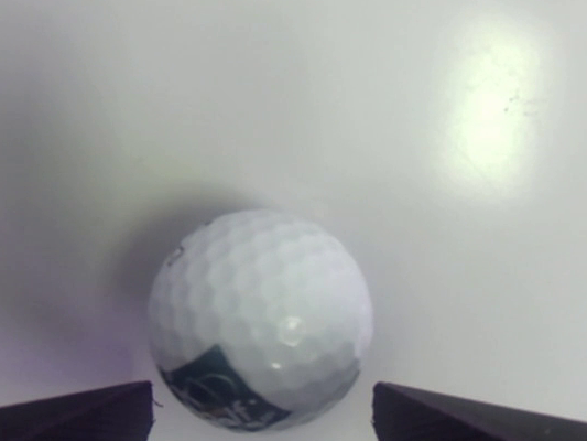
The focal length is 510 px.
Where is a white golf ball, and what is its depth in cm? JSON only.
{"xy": [259, 315], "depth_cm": 9.5}
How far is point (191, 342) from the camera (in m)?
0.098
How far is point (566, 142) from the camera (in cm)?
10.8
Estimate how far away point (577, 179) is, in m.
0.111
